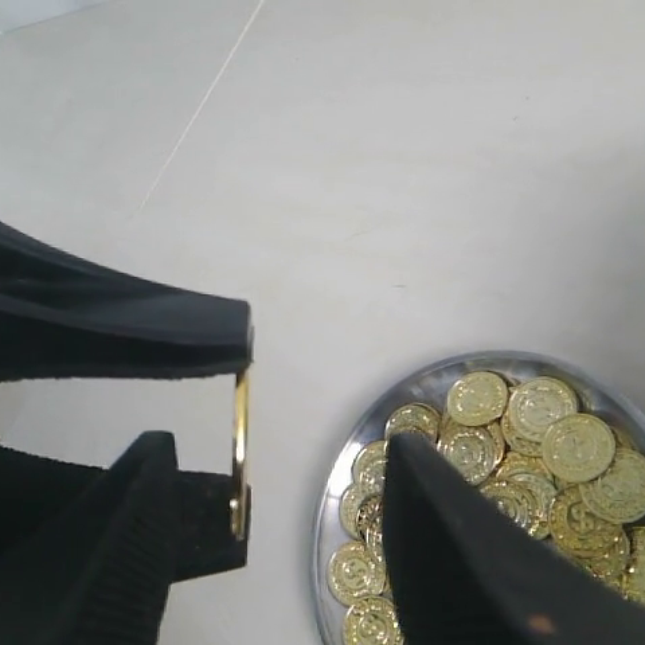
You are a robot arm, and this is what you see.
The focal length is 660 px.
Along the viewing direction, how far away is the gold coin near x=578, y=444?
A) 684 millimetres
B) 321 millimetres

B

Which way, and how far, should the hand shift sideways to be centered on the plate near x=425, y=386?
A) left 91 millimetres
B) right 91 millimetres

B

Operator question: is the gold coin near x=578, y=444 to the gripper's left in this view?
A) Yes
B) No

B

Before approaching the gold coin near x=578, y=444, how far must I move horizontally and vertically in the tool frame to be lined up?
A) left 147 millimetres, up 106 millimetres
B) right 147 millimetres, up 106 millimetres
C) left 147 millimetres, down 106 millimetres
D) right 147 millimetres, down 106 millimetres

D

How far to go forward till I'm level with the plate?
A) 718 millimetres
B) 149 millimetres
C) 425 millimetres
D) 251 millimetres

D

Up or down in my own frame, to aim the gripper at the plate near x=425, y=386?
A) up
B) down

B

